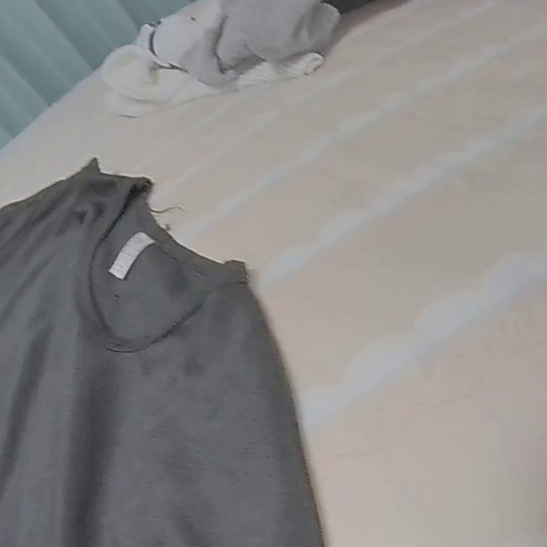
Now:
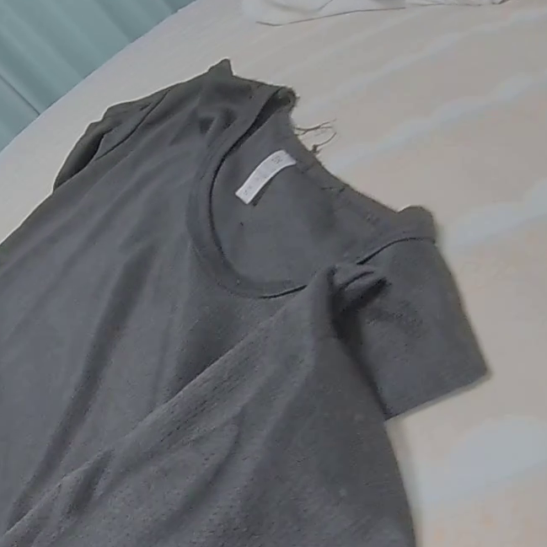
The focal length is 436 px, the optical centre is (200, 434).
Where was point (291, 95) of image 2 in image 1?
[147, 183]
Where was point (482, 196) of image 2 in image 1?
[285, 242]
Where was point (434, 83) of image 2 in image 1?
[254, 156]
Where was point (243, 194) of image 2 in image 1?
[116, 271]
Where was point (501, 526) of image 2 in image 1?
[314, 461]
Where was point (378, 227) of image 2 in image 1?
[206, 280]
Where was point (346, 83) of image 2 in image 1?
[189, 167]
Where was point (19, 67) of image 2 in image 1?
out of view
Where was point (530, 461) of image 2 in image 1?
[327, 414]
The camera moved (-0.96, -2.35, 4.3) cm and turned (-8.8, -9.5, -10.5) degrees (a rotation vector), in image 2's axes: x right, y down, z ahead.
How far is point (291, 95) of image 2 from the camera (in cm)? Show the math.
Match in image 1: (147, 183)
Lens distortion: too large to triangulate
Depth by eye: about 22.3 cm
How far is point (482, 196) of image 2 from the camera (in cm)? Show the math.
Match in image 1: (285, 242)
Lens distortion: too large to triangulate
Depth by eye: about 12.3 cm
